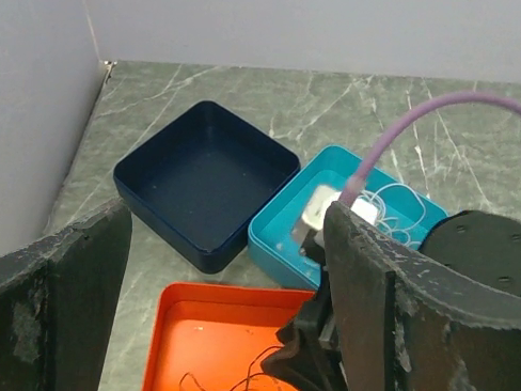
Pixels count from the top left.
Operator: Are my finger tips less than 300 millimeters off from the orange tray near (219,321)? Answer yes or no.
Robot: No
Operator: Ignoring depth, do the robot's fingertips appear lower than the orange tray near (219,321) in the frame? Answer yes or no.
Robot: No
